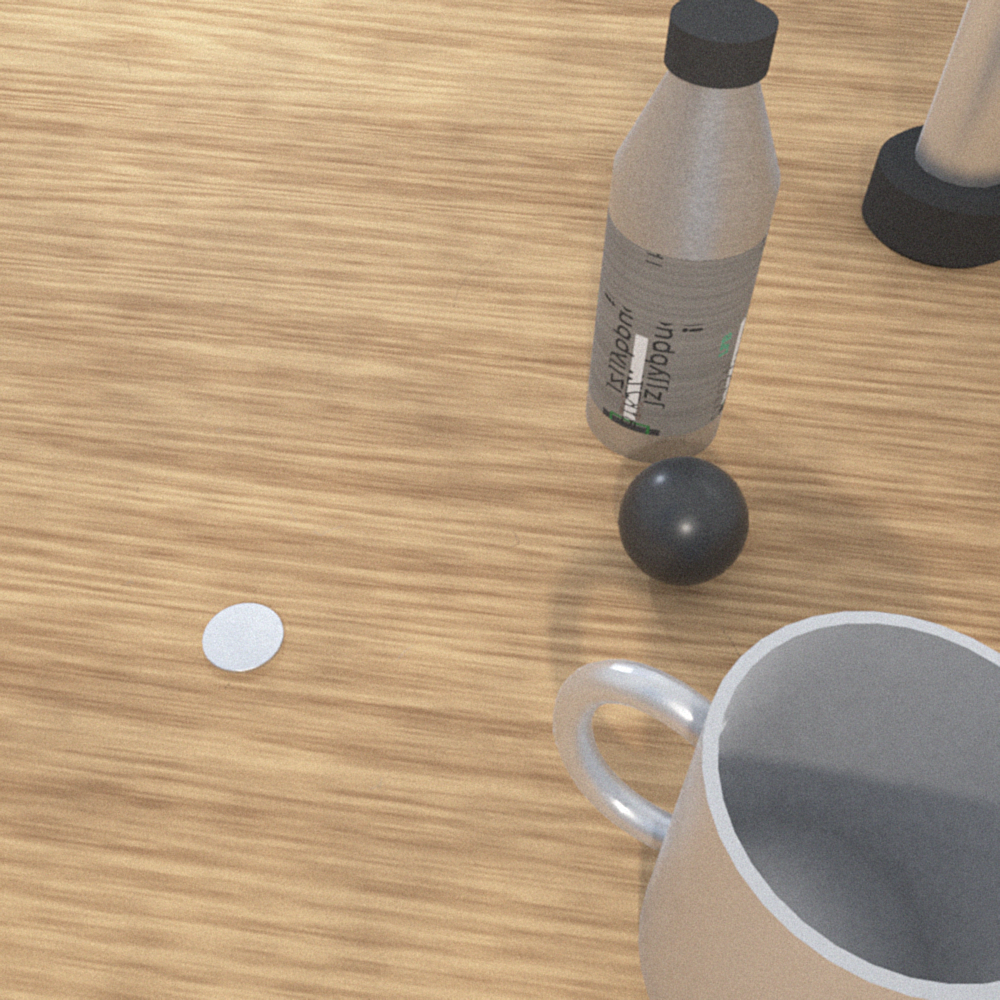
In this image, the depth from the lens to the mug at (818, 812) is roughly 288mm.
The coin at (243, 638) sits 333mm from the camera.
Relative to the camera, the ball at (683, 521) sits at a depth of 322mm.
